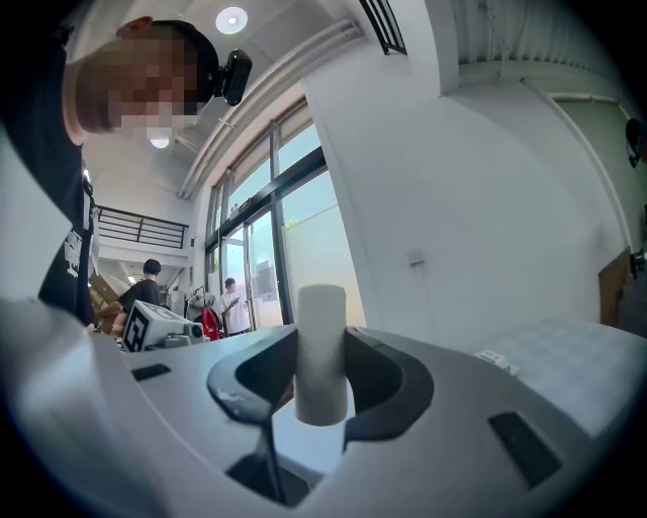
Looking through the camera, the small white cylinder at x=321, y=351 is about 9.0 centimeters away.
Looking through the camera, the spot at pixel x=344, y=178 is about 110.8 centimeters away.
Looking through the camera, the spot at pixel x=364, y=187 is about 101.4 centimeters away.
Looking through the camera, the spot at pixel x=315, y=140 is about 181.6 centimeters away.
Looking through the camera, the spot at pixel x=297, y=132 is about 211.5 centimeters away.
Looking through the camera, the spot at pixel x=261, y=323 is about 190.4 centimeters away.
